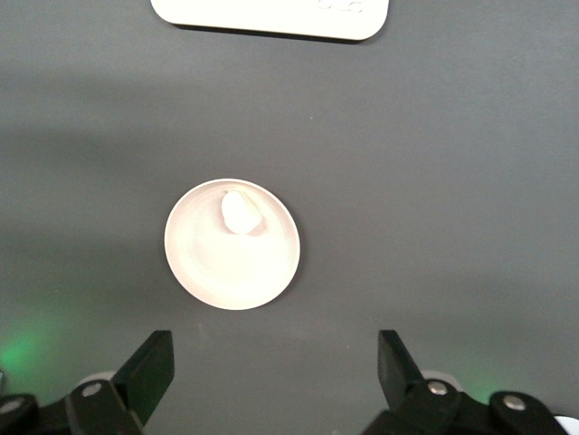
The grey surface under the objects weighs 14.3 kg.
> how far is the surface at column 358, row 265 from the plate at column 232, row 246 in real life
I'd say 19.1 cm.
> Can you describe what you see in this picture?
A round, pale plate with a small white lump on it sits on a grey surface, with part of a white object with rounded corners at the top and black gripper fingers at the bottom.
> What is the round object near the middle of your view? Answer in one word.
Plate
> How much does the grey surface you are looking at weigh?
14.3 kg
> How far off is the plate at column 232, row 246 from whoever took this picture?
Looks like 52.5 cm.
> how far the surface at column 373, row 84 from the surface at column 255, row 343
The distance is about 42.9 cm.
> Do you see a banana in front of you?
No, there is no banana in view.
